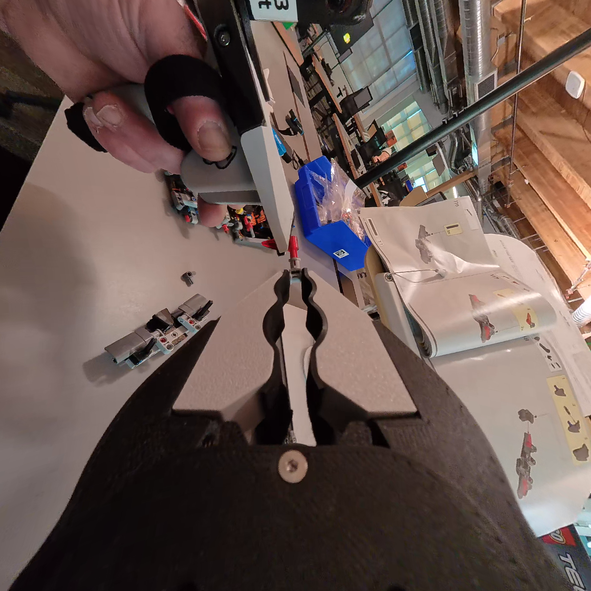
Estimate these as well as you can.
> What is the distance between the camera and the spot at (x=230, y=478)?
around 4.8 cm
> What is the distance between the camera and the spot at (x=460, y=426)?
around 6.0 cm
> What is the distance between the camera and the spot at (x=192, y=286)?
around 29.1 cm
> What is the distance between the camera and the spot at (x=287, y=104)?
around 95.9 cm
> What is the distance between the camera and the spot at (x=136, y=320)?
around 22.8 cm
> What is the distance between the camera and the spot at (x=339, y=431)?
around 7.3 cm
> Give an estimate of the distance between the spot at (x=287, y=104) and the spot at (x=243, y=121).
around 105.9 cm
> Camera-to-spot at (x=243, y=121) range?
around 12.4 cm
